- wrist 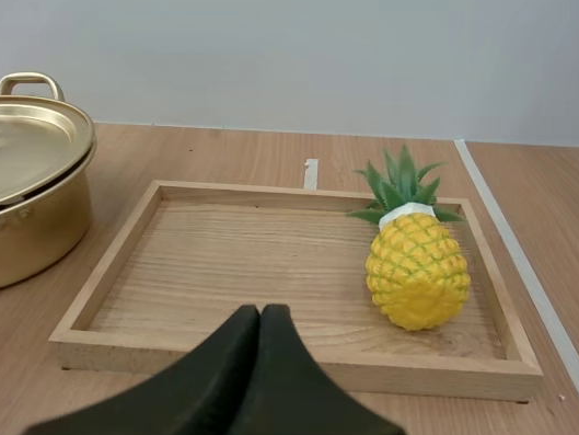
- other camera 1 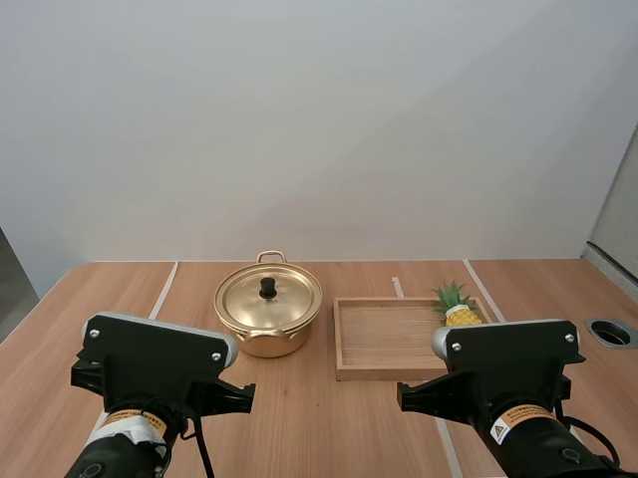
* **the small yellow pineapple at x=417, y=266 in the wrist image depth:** 0.223 m
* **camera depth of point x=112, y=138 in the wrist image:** 0.471 m
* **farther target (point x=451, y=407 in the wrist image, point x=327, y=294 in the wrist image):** Point x=327, y=294 in the wrist image
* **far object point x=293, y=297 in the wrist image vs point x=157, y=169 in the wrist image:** Point x=157, y=169 in the wrist image
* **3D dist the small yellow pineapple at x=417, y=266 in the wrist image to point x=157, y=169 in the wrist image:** 0.287 m
